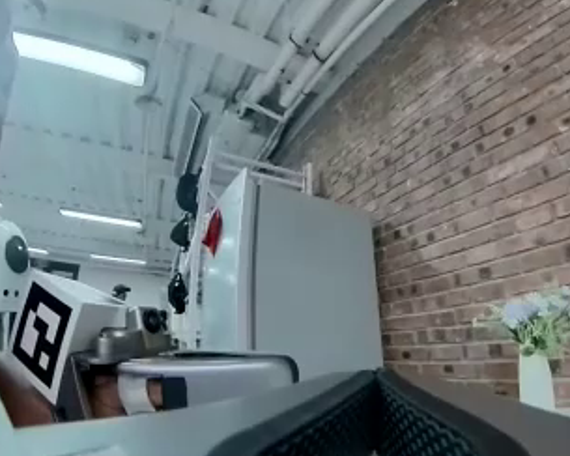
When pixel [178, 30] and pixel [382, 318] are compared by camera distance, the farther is pixel [178, 30].
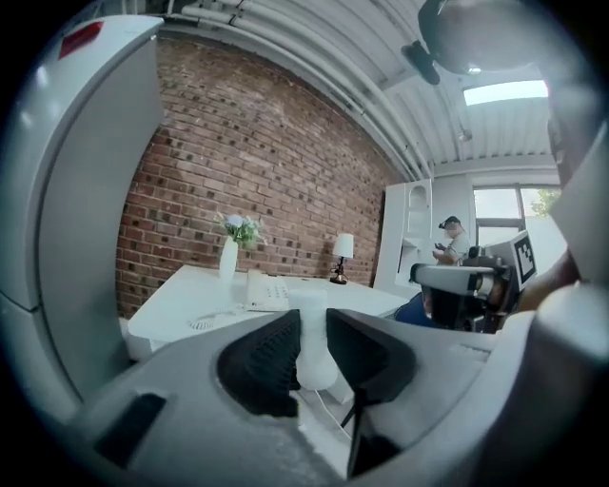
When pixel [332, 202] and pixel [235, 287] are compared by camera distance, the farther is pixel [332, 202].
